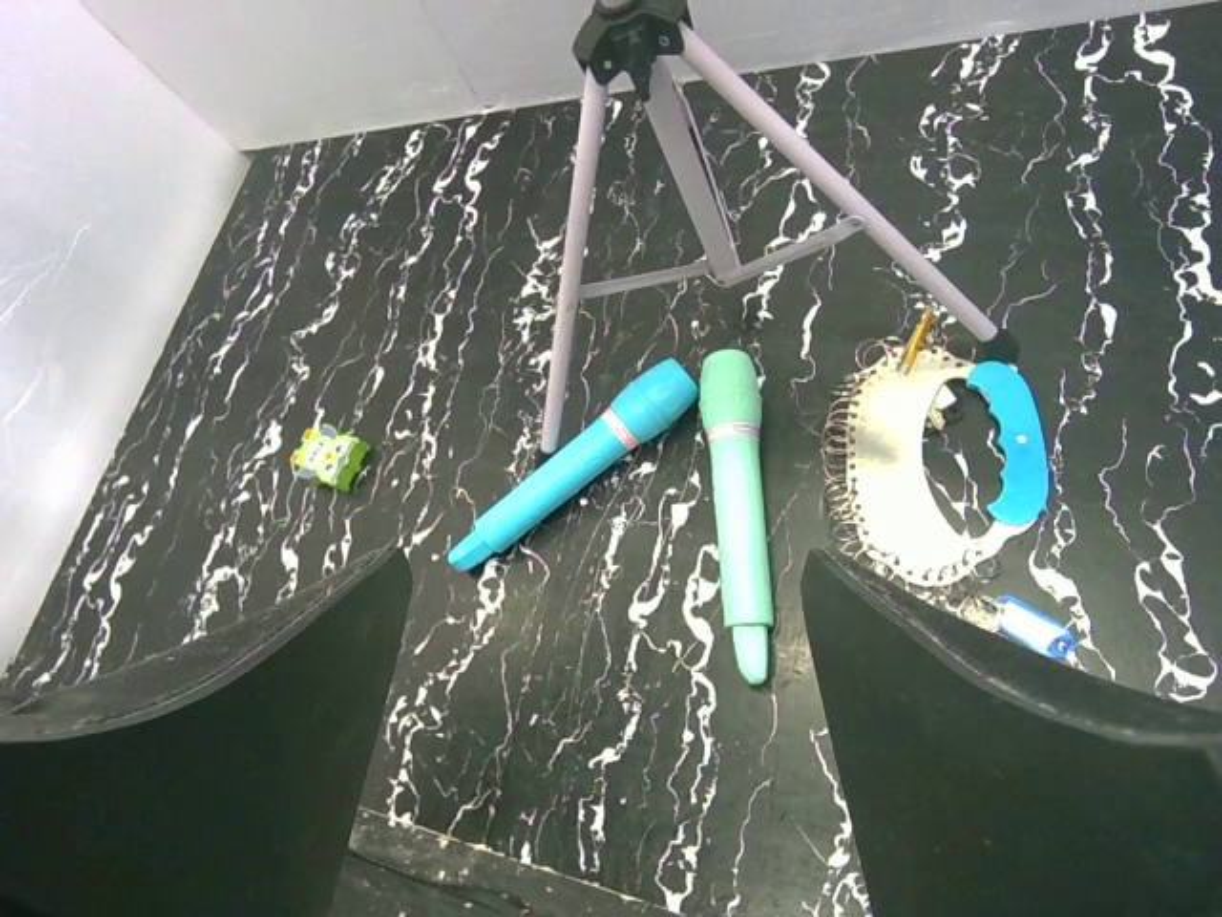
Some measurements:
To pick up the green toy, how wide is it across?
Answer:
About 4.9cm.
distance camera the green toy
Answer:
About 68.4cm.
